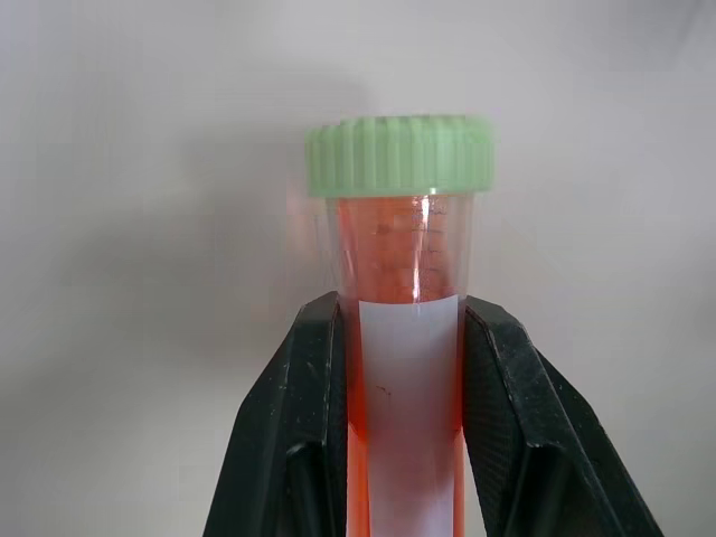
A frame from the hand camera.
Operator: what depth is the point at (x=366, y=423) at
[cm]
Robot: 8.5
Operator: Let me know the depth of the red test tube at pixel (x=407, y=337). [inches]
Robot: 3.1
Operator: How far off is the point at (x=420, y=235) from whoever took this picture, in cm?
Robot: 7.7
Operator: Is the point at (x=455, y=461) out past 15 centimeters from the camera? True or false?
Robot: False.
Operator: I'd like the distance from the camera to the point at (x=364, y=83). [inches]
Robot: 4.8
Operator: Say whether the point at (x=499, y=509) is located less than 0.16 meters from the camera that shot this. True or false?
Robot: True.
